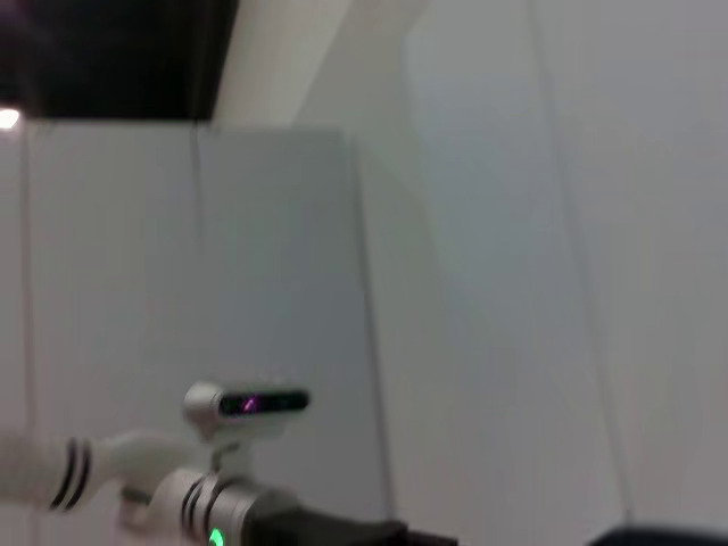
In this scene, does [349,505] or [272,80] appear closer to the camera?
[349,505]

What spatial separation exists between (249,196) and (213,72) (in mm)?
2104

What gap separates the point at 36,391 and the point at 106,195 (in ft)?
1.412

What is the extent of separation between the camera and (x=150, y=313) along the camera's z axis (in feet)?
4.723

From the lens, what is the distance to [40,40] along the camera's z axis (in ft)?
13.209

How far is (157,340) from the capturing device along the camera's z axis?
1.428 metres

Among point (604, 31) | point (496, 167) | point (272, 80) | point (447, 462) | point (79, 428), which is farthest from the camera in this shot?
point (272, 80)

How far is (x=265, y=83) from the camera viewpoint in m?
2.319

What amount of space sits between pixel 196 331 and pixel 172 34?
3.260 m

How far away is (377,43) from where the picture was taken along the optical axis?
1322 millimetres

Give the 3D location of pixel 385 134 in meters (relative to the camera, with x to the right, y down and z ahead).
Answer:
(0.026, -0.268, 1.318)

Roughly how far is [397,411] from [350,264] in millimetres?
351

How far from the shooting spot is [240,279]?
1485 mm

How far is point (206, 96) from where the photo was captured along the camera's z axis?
140.68 inches

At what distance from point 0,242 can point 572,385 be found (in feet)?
3.897

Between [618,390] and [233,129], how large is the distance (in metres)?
1.129

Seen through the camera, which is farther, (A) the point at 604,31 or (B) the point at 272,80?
(B) the point at 272,80

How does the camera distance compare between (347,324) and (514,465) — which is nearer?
(514,465)

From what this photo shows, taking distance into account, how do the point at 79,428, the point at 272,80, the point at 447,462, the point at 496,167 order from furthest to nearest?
the point at 272,80 > the point at 79,428 > the point at 447,462 > the point at 496,167

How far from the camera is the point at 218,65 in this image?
11.056 feet

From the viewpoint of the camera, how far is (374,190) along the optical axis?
1.387 metres

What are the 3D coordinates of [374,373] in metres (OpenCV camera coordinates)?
(0.007, 0.210, 1.462)

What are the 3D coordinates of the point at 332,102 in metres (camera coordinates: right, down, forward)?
(-0.092, -0.405, 1.625)
